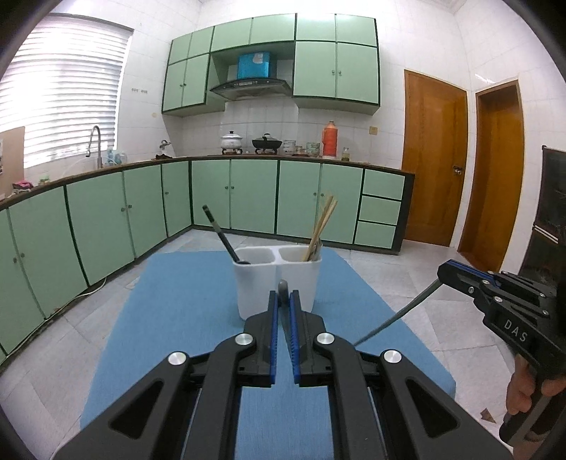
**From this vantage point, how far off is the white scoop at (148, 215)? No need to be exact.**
I can't answer that: there isn't a white scoop in the photo.

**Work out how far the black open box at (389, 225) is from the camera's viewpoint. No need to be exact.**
I'd need a view that shows the black open box, and this one doesn't.

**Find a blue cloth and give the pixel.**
(177, 318)

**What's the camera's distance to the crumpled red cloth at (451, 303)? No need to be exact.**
I'd need a view that shows the crumpled red cloth, and this one doesn't.

